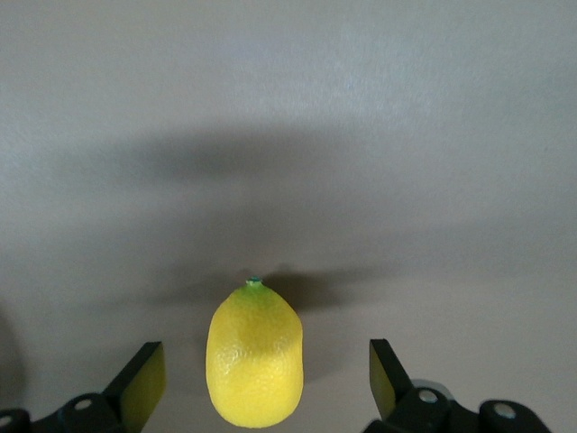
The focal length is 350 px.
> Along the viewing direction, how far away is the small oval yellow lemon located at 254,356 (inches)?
In this image, the depth of the small oval yellow lemon located at 254,356 is roughly 7.4 in.
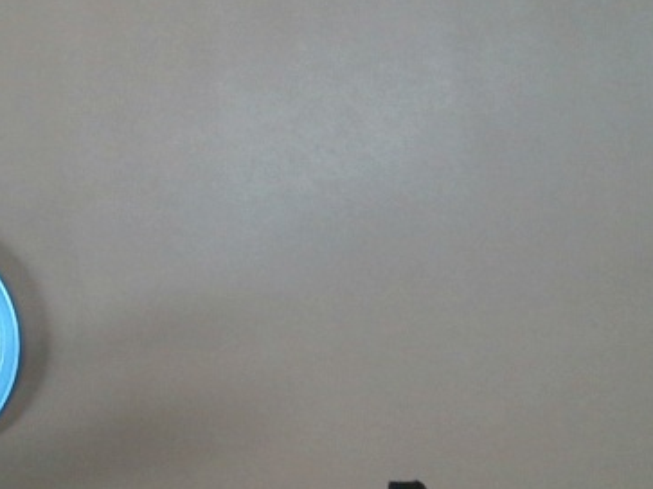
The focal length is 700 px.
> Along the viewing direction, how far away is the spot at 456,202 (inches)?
In this image, the depth of the spot at 456,202 is roughly 23.8 in.
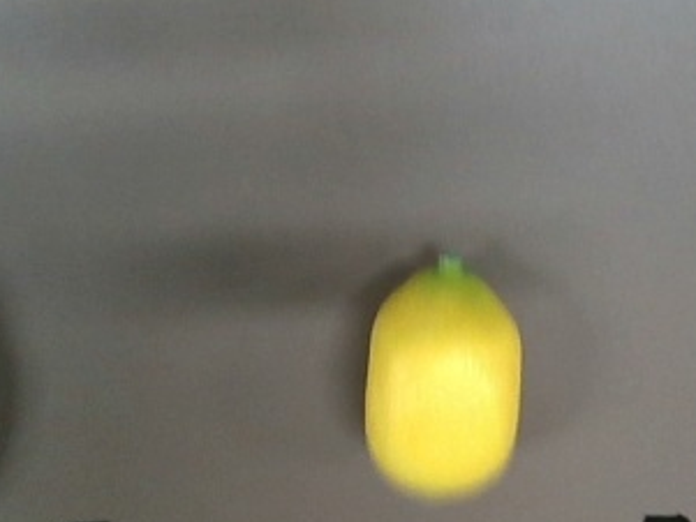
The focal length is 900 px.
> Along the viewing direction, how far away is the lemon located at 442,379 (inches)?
In this image, the depth of the lemon located at 442,379 is roughly 12.4 in.
